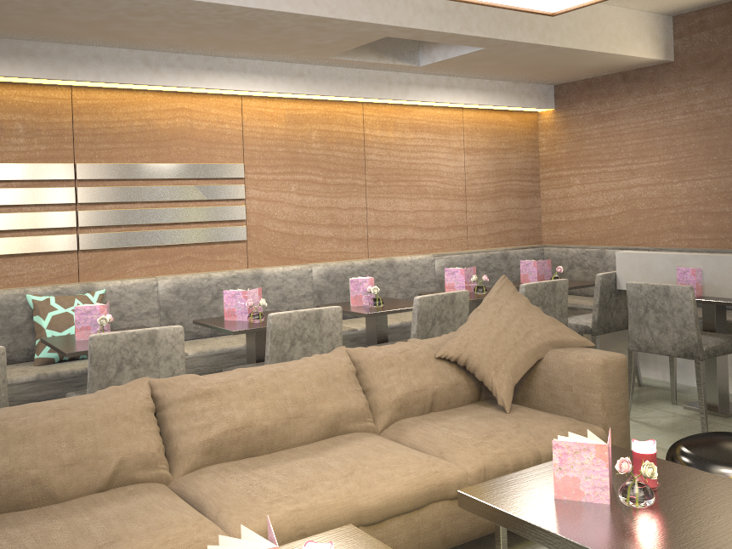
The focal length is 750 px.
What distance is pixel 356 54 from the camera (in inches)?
190

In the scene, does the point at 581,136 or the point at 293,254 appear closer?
the point at 293,254

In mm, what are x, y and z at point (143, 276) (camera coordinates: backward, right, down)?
(-4519, -1346, 12)

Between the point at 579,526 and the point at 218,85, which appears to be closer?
the point at 579,526

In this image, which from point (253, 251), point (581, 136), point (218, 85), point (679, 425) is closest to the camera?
point (679, 425)

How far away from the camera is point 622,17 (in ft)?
16.3

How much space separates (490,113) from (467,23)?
1.94m

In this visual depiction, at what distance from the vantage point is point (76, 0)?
3.19 m

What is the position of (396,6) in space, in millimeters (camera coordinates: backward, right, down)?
(-3905, 164, -1426)

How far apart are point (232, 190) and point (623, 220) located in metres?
3.01

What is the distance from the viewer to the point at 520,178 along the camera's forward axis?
20.7 ft

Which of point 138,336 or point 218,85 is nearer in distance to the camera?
point 138,336

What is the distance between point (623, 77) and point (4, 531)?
5.16 meters

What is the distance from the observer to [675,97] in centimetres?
534

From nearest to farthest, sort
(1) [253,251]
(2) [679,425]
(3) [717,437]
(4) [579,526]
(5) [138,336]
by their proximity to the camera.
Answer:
(4) [579,526] < (3) [717,437] < (5) [138,336] < (2) [679,425] < (1) [253,251]

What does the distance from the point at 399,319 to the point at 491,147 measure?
73.1 inches

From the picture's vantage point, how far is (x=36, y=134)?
4.11 metres

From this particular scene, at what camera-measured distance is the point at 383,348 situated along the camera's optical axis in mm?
3026

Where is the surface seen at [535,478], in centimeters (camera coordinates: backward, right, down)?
(-227, 49, 59)

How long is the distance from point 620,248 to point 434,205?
1.41 m

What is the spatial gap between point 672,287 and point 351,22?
7.04 feet

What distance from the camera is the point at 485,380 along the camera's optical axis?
3.00m

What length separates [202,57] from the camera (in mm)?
4447
